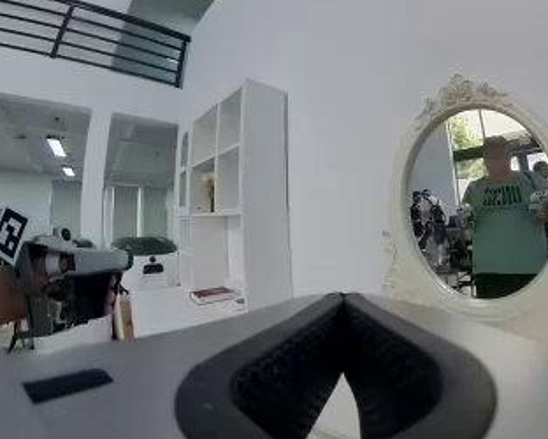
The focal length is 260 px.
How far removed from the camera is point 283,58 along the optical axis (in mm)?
1361

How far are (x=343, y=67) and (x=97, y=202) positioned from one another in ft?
8.93

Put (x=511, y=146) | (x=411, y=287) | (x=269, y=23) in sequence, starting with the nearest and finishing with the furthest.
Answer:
(x=511, y=146) < (x=411, y=287) < (x=269, y=23)

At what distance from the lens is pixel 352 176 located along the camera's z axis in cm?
98.6

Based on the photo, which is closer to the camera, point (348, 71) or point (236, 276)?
point (348, 71)

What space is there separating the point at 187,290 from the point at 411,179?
1.57 meters

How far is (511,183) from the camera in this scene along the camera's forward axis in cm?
53.4

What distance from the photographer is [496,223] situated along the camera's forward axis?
0.58 m

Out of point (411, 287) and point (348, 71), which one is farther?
point (348, 71)

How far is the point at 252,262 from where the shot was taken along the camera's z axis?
1.24 metres

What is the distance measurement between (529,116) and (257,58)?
1.64 meters

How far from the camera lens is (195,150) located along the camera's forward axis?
1.71m

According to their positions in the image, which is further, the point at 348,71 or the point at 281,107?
the point at 281,107

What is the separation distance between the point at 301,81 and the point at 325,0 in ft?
1.55

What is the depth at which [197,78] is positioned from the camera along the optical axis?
2.59 m

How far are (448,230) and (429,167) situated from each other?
0.21 metres

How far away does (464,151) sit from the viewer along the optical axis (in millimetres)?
640

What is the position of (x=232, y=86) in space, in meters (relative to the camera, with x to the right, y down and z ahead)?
(-0.347, -0.981, 1.871)

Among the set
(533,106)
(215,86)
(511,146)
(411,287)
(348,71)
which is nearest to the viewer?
(533,106)

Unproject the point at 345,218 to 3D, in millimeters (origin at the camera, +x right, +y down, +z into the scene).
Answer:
(279, 1, 1028)

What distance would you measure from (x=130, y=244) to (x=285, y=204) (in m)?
1.62

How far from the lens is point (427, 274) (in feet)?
2.46

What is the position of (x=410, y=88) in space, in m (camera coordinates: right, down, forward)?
(0.453, -0.442, 0.742)
